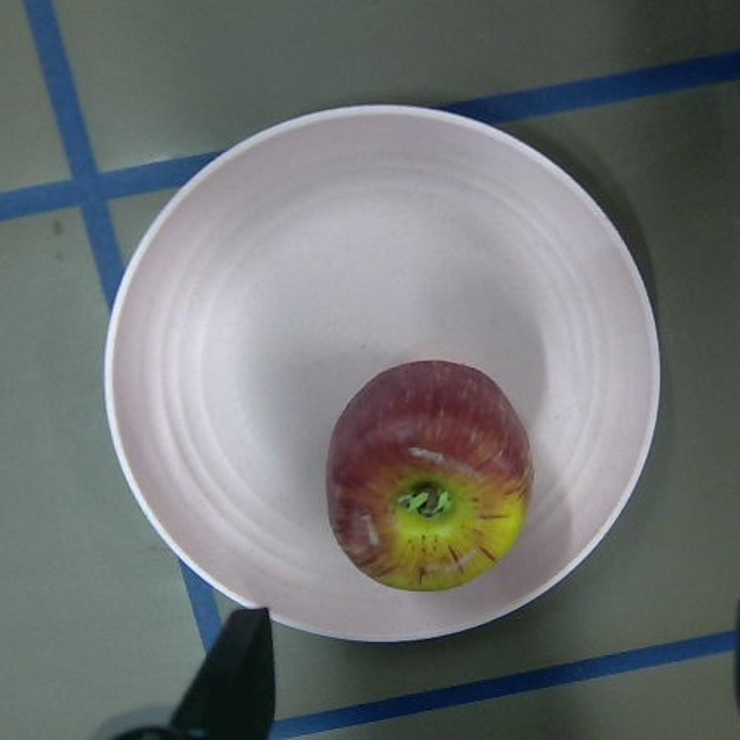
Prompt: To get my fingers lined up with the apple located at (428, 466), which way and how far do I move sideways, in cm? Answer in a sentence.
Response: The left/right displacement of the apple located at (428, 466) relative to the tool tip is 1.6 centimeters to the left.

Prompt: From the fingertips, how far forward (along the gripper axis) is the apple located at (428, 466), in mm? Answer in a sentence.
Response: In the pointing direction, the distance still to close between the jaws and the apple located at (428, 466) is 73 millimeters.

